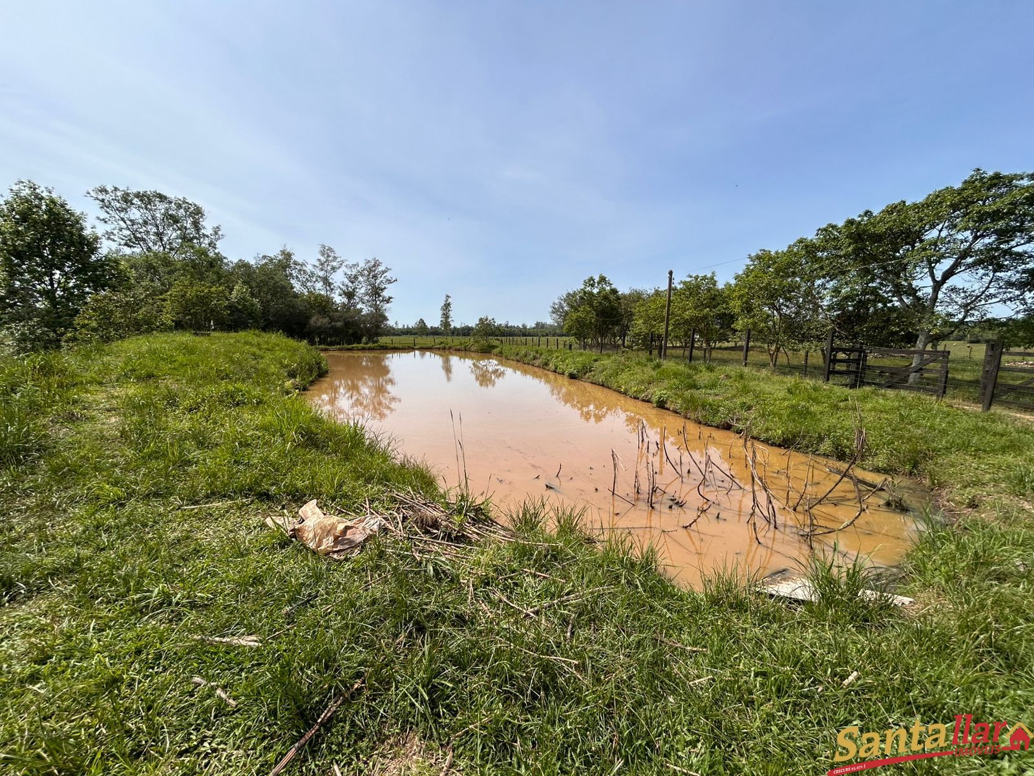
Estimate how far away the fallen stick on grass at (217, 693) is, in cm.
149.6
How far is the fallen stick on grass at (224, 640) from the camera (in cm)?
171.5
